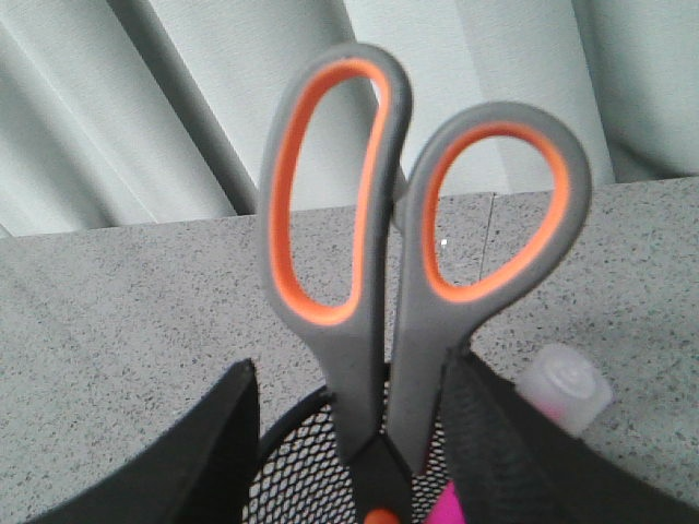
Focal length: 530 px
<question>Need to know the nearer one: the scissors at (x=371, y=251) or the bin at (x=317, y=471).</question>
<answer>the scissors</answer>
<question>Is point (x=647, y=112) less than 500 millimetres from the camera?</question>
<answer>yes</answer>
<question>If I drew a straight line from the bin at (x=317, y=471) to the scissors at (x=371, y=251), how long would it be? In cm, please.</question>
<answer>6.6 centimetres</answer>
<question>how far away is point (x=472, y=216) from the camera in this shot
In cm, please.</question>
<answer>33.7 centimetres</answer>
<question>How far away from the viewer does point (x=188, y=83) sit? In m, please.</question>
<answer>0.385 metres</answer>
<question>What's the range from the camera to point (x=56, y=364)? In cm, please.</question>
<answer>35.9 centimetres</answer>
